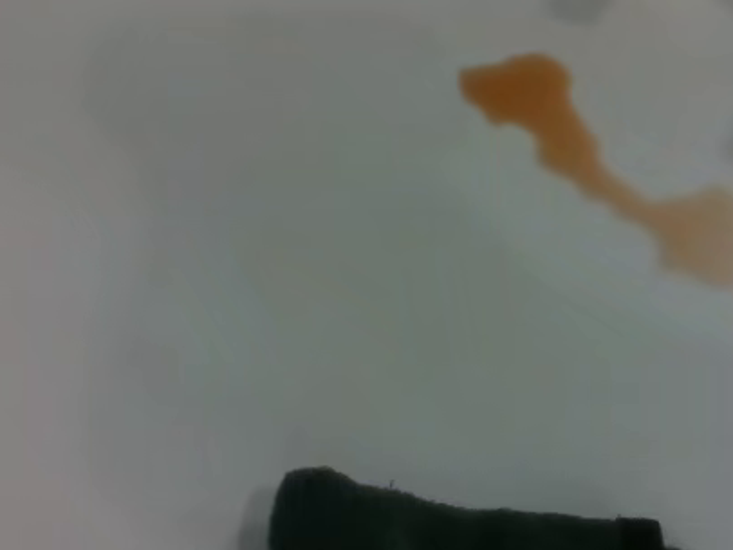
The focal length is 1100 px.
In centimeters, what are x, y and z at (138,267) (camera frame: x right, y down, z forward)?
(-5.4, -0.2, 26.2)

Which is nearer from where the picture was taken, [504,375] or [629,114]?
[504,375]

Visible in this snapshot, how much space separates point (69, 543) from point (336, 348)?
7.5 centimetres

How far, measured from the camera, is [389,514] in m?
0.227

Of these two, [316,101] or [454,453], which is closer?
[454,453]

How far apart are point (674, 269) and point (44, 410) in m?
0.166

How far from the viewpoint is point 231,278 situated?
0.266 m

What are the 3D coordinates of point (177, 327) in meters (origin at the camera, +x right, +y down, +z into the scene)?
(-0.044, 0.012, 0.257)

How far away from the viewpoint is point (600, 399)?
0.889 ft

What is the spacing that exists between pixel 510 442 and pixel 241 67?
0.124 metres

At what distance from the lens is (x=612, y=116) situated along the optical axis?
12.57 inches

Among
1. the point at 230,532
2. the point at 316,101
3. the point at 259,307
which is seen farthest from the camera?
the point at 316,101

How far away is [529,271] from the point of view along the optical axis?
286 mm

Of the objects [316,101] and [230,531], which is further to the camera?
[316,101]

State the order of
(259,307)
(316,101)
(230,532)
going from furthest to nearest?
1. (316,101)
2. (259,307)
3. (230,532)

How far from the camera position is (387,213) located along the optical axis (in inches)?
11.25

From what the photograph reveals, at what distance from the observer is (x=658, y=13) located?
0.344m

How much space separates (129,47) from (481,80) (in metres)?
0.097

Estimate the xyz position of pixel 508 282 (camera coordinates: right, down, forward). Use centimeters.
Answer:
(3.7, 0.2, 28.3)

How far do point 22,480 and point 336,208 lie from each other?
0.336 feet

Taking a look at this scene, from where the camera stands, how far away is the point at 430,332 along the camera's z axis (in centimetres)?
27.0

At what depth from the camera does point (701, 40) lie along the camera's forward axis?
1.123ft

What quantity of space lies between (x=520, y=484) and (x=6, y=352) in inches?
4.73
